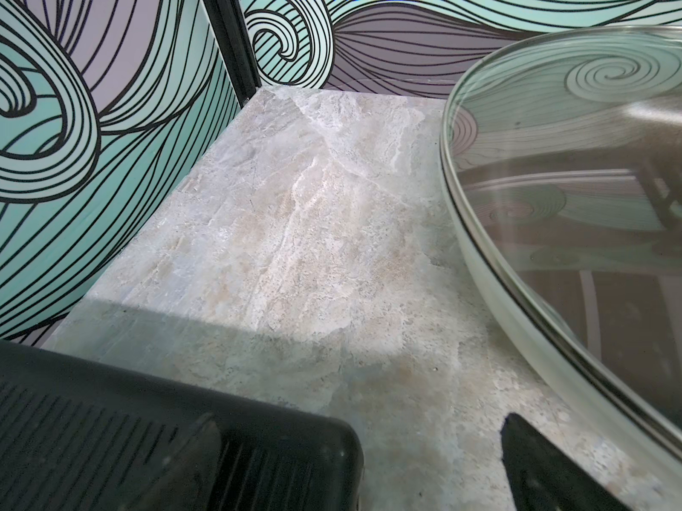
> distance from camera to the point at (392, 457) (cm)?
14.2
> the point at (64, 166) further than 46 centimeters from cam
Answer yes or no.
No.
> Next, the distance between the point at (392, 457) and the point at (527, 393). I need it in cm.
8.1
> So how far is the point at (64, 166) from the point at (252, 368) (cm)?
22.9
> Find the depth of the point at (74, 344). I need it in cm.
20.0
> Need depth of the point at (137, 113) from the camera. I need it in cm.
30.3
